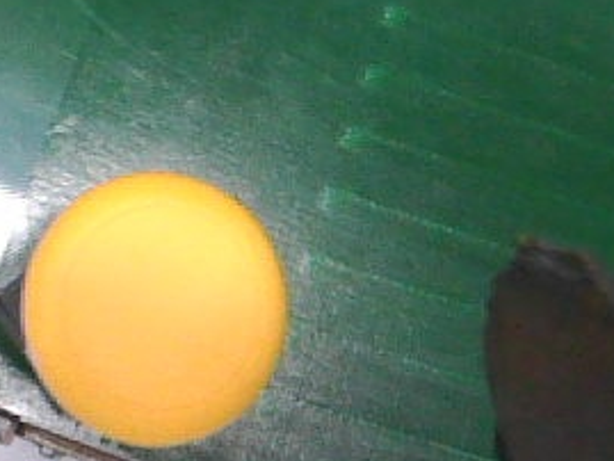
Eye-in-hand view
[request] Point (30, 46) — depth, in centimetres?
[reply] 23.0
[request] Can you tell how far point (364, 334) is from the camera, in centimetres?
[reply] 24.8
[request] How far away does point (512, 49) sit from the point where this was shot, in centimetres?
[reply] 26.1
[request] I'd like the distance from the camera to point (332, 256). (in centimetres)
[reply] 24.7
